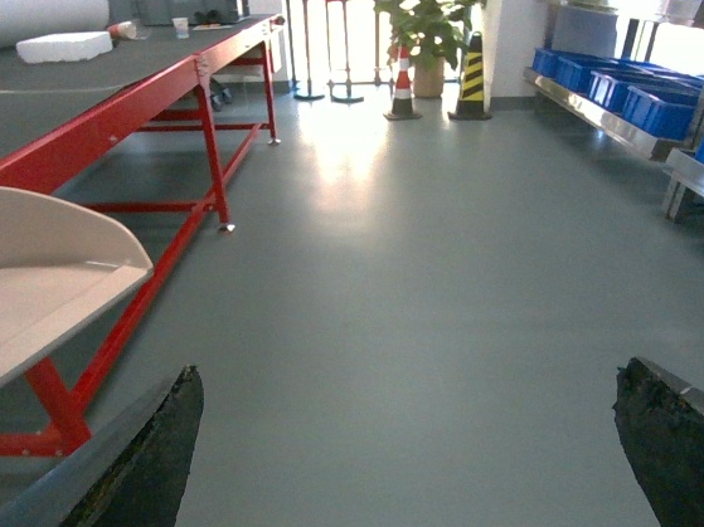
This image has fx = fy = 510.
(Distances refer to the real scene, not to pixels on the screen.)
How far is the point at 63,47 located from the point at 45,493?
~89 inches

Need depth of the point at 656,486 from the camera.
~3 inches

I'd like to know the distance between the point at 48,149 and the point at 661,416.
~49 inches

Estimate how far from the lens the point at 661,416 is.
~3 inches

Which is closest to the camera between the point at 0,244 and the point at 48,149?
the point at 0,244

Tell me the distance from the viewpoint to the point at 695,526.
~3 inches

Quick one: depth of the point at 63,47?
~75 inches

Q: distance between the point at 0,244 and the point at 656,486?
~16 inches

